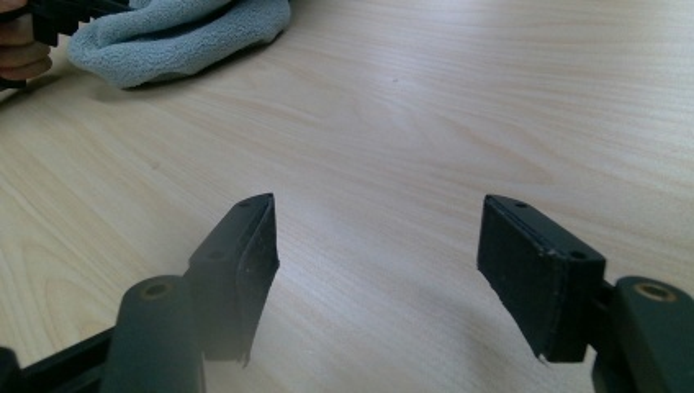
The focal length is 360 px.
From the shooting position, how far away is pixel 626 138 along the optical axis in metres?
0.169

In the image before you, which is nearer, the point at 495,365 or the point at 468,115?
the point at 495,365

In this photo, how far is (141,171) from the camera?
0.231m

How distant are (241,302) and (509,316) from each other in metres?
0.105

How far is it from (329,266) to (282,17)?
0.760ft

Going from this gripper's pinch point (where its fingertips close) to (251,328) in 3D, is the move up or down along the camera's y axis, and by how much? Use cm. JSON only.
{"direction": "down", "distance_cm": 2.2}

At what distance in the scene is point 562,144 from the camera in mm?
175

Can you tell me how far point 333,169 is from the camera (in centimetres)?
19.7

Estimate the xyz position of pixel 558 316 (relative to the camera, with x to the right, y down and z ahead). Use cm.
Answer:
(4.2, 2.4, 6.9)

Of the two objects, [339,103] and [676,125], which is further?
[339,103]

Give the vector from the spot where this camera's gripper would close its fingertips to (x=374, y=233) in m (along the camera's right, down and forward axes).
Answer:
(0.004, 0.011, 0.054)

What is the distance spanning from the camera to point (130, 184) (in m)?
0.225

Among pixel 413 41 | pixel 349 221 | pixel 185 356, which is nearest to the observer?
pixel 185 356

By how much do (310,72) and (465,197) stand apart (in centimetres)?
15.3

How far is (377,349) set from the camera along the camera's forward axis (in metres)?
0.136

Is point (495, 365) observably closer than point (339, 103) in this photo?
Yes

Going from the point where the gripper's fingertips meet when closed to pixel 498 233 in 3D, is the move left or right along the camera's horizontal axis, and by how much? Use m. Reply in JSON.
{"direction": "right", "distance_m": 0.028}

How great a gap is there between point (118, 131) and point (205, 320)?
0.834 feet

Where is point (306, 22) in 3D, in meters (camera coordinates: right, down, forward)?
(-0.035, -0.153, 0.311)

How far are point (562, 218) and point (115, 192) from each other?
0.249 m

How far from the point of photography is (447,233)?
0.159 meters

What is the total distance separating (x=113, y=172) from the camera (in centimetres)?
23.6

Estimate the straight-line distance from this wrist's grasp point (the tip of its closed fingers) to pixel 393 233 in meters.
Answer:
0.055

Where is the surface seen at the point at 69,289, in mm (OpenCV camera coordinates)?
(-146, 49, 186)

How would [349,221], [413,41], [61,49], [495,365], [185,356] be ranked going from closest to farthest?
1. [185,356]
2. [495,365]
3. [349,221]
4. [413,41]
5. [61,49]

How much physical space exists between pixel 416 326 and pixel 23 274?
0.715 feet

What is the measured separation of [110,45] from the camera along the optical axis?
271mm
